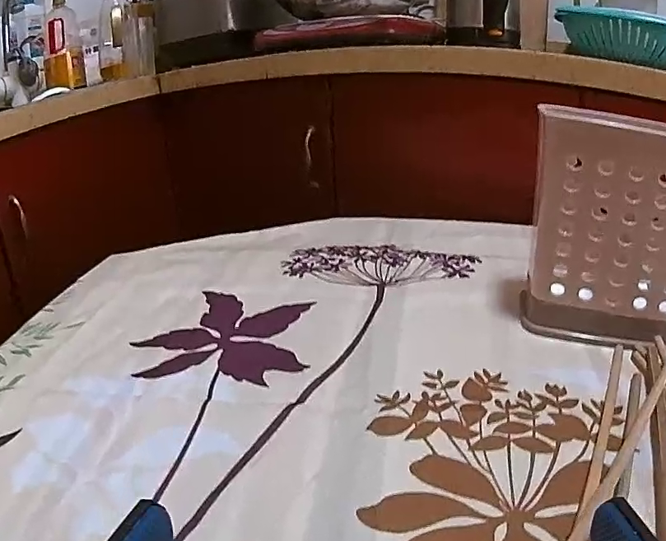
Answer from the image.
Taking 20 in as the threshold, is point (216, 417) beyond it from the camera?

No.

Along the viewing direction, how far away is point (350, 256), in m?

0.456 m.

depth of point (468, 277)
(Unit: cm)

Around 40.3 cm.

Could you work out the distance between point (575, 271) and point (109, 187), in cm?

About 77.8 cm, straight-line.

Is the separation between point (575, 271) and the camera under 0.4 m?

Yes.

